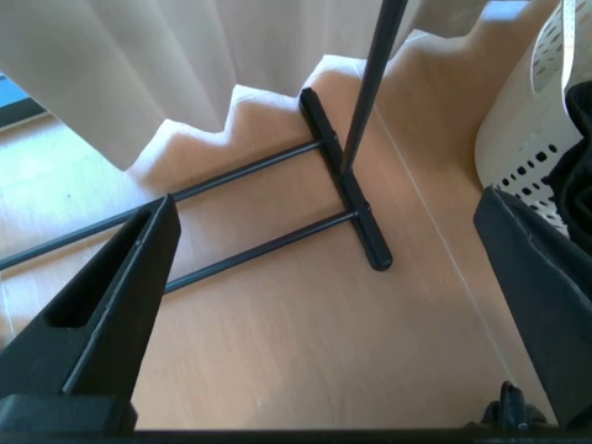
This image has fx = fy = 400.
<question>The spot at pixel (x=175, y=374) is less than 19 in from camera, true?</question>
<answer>no</answer>
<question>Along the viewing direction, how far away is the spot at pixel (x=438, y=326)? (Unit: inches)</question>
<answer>Roughly 30.4 in.</answer>
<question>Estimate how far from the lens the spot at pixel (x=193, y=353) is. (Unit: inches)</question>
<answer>Around 29.8 in.</answer>
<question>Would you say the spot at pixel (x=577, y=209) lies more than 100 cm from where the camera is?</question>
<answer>no</answer>
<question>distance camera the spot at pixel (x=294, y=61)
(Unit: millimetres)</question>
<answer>Maybe 787 mm.</answer>
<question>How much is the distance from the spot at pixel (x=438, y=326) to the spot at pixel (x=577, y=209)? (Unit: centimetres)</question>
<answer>About 36.2 cm apart.</answer>
